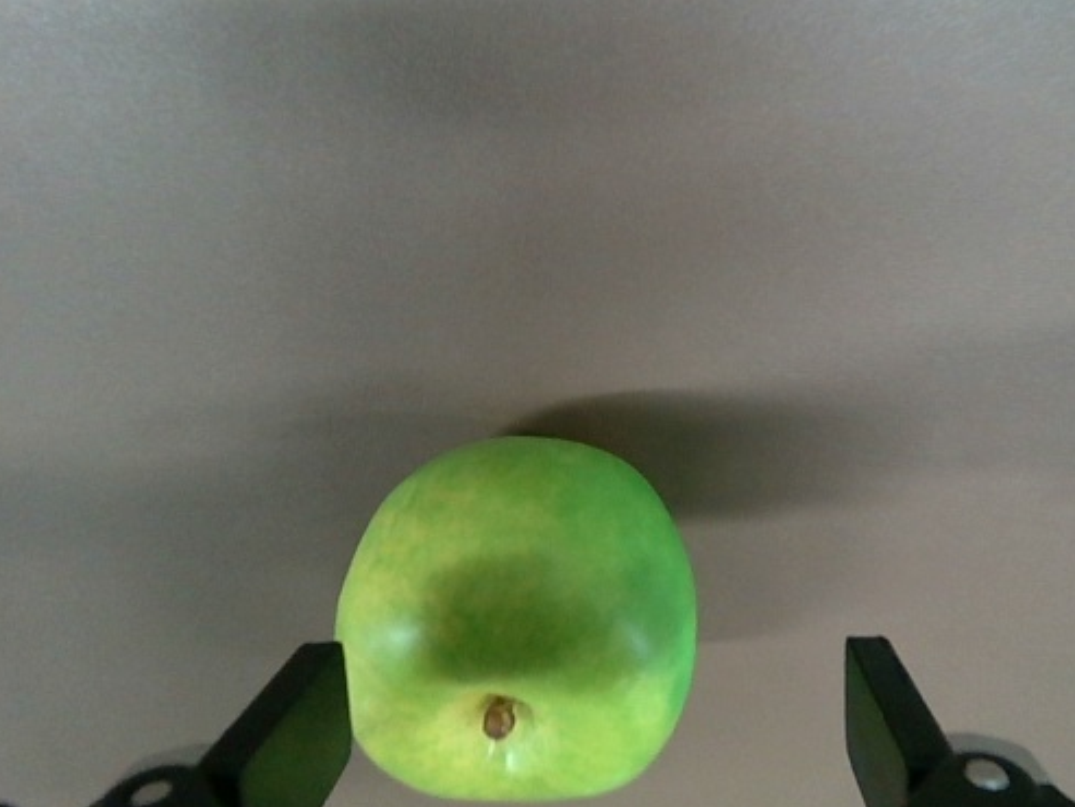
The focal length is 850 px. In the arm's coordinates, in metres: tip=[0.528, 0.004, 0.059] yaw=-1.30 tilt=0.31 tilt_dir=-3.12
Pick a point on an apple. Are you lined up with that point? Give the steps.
Apple: pixel (517, 616)
Going straight down, the gripper lands at: (600, 636)
Offset right in the image ≈ -0.016 m
Offset up in the image ≈ 0.006 m
Image right, in the arm's axes = (cos(yaw), sin(yaw)) = (cos(-1.30), sin(-1.30)) = (0.267, -0.964)
Image up, in the arm's axes = (-sin(yaw), cos(yaw)) = (0.964, 0.267)
Move = offset right × image right + offset up × image up = -0.016 × (0.267, -0.964) + 0.006 × (0.964, 0.267) = (0.002, 0.017) m
Goal = tip + move = (0.528, 0.004) + (0.002, 0.017) = (0.530, 0.021) m
Distance to move = √(0.002² + 0.017²) = 0.017 m
Lined up (within 0.02 m)? 0.017 < 0.02, so yes
